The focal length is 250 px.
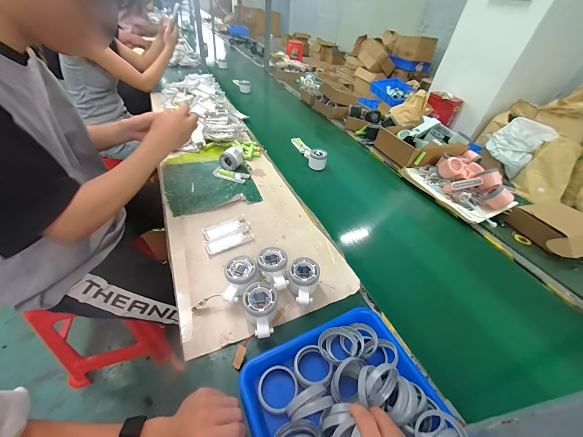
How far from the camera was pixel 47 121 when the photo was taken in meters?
0.515

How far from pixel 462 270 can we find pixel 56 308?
104.1cm

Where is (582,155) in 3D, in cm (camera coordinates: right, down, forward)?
(206.5, -45.0, 176.8)

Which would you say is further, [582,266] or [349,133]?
[349,133]

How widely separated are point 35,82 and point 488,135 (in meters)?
2.579

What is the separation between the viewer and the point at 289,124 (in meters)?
1.674

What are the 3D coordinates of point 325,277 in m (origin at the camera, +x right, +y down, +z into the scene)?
(0.069, 0.120, 0.509)

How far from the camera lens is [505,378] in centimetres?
57.8

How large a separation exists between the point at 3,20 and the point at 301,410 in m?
0.739

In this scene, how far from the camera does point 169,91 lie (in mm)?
1098

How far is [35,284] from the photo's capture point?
564mm

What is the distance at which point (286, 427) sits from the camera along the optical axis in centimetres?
32.7

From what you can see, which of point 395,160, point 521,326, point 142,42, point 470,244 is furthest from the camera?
point 142,42

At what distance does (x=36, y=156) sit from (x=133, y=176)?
5.63 inches

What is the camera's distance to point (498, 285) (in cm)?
61.6

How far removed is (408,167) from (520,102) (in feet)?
6.454

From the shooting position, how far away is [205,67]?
159.7cm

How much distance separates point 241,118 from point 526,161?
2081 millimetres

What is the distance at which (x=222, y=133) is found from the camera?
2.809 ft

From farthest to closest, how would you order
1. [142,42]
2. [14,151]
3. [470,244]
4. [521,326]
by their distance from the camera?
1. [142,42]
2. [470,244]
3. [521,326]
4. [14,151]

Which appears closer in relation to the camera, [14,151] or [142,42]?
[14,151]

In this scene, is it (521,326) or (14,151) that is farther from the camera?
(521,326)

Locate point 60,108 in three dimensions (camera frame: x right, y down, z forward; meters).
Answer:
(-0.598, -0.285, 0.645)
